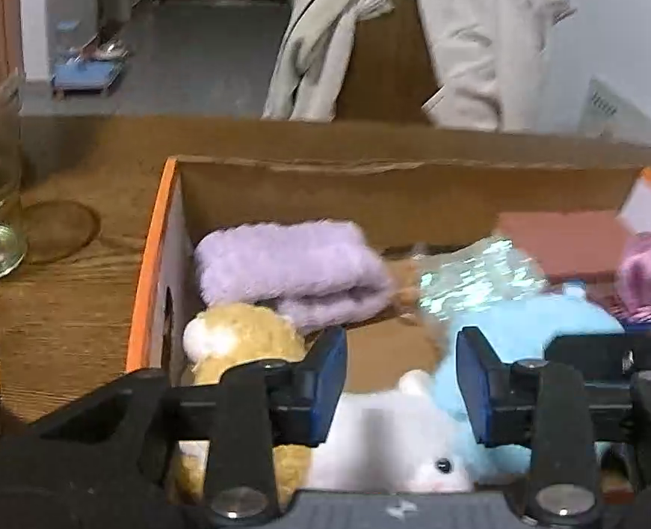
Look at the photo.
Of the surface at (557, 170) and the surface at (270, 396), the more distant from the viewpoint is the surface at (557, 170).
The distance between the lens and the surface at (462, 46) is 0.962 m.
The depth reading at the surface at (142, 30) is 3.425 m.
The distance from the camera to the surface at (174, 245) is 0.278 m.
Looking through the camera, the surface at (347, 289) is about 0.296 m away.
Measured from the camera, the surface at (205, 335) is 0.226 m away.
